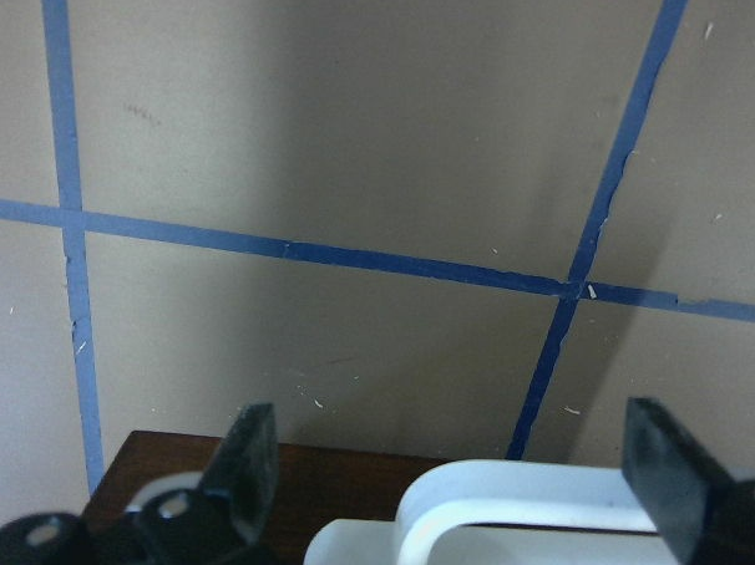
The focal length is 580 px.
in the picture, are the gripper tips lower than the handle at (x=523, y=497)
No.
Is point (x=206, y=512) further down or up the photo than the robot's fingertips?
Point (x=206, y=512) is further down in the photo.
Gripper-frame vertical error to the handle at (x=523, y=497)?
Target offset 32 mm down.
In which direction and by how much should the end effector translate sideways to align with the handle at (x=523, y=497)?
My estimate is 23 mm to the right.
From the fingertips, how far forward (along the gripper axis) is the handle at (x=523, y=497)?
Around 7 mm to go.
